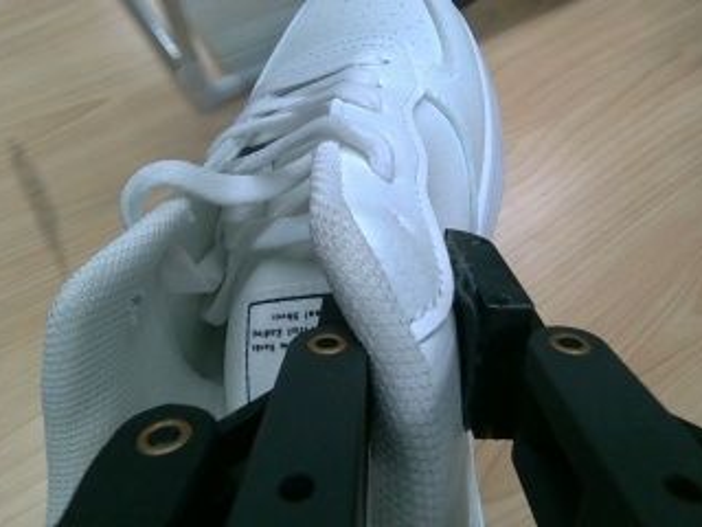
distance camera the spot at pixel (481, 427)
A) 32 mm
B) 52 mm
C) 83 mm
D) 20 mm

C

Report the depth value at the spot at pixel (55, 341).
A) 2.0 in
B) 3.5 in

B

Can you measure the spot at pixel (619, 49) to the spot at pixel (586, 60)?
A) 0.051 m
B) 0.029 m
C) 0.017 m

B

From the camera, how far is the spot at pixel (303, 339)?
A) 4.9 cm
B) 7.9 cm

B

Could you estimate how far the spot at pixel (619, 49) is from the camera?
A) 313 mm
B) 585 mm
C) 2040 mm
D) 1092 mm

A

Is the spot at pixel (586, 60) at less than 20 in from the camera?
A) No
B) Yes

B

